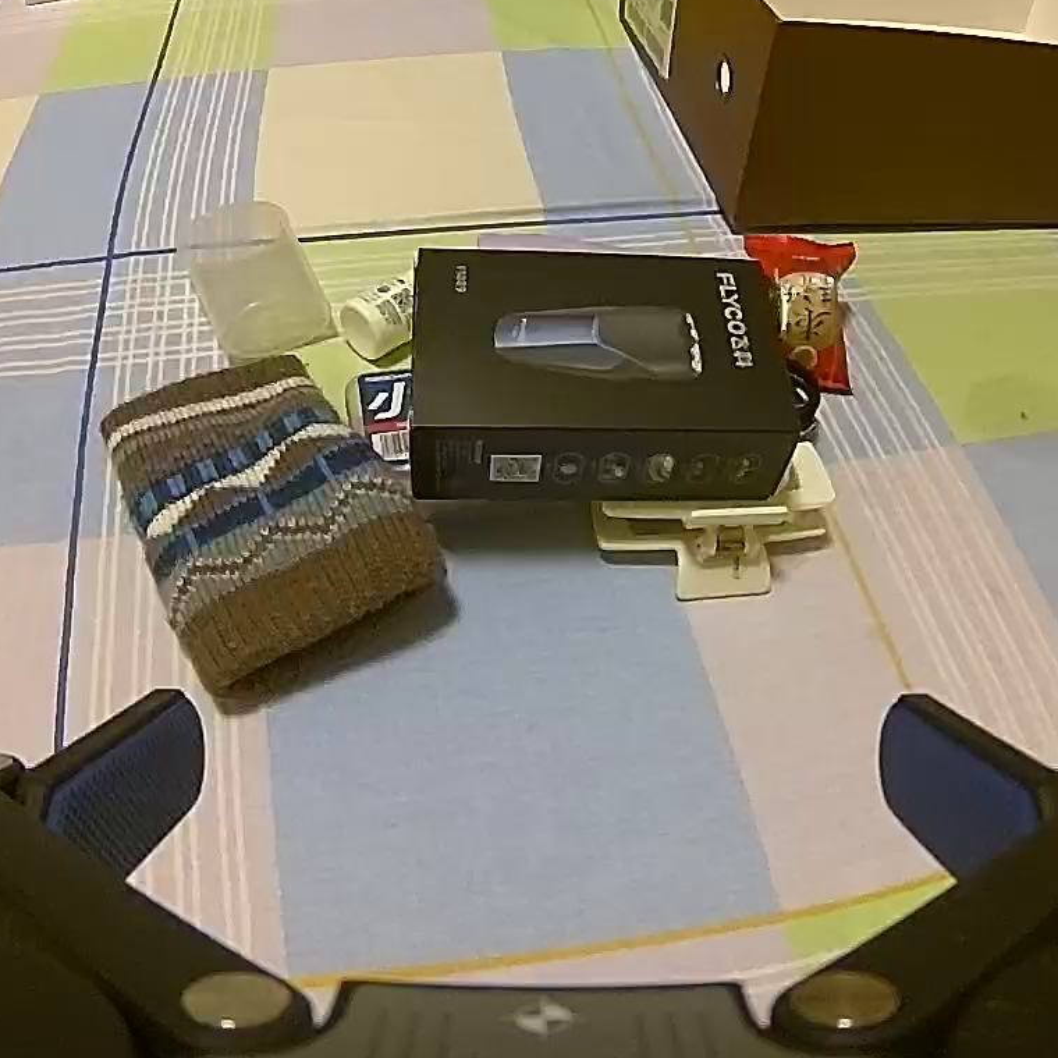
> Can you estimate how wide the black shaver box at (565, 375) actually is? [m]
0.087 m.
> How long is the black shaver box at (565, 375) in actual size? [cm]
12.4 cm.
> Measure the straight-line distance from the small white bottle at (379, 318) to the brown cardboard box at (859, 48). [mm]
252 mm.
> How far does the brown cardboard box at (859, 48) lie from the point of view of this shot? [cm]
44.1 cm.
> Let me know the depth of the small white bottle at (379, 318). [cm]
42.5 cm.
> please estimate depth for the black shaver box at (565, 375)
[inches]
13.2 in.
